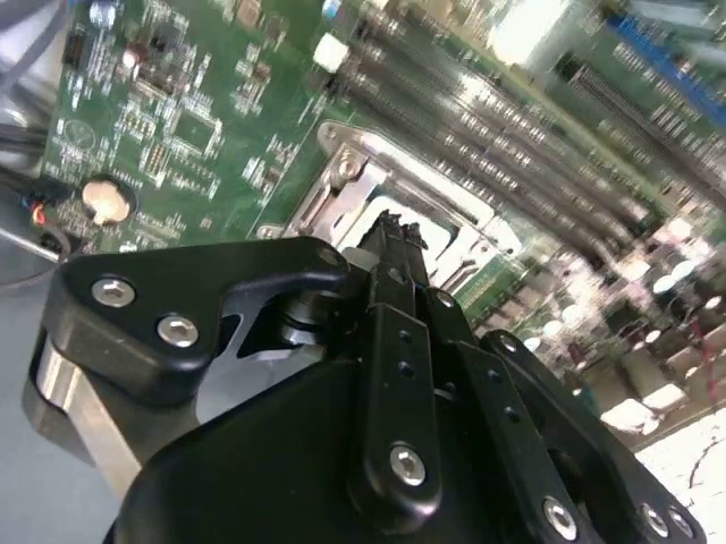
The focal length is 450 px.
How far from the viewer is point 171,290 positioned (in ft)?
0.25

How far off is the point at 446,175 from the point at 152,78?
11.4 centimetres

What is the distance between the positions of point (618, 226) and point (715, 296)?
0.06 meters

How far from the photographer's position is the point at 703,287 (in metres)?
0.20

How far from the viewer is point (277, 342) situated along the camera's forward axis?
0.347ft

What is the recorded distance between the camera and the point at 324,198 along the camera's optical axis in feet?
0.61

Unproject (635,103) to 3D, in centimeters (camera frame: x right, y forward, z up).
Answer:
(10.0, 16.2, 6.1)

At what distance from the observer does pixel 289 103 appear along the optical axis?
0.17 m

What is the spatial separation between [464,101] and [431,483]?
0.14 metres

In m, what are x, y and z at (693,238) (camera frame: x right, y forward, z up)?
(0.145, 0.194, 0.014)

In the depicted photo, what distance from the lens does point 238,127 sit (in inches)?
6.94

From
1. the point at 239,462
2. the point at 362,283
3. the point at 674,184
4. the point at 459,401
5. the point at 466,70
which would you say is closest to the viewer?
the point at 239,462

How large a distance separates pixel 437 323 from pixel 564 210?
0.355ft

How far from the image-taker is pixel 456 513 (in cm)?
6.6

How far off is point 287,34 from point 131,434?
14.0 cm

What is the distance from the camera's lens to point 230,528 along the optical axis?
0.169ft

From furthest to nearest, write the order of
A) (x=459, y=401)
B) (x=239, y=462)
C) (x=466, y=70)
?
1. (x=466, y=70)
2. (x=459, y=401)
3. (x=239, y=462)

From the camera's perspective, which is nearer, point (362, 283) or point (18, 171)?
point (362, 283)

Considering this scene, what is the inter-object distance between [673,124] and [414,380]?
155mm

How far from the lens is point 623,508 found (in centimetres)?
7.7

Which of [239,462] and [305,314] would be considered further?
[305,314]

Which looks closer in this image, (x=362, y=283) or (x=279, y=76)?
(x=362, y=283)

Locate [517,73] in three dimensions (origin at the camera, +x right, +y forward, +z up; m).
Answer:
(0.055, 0.158, 0.069)
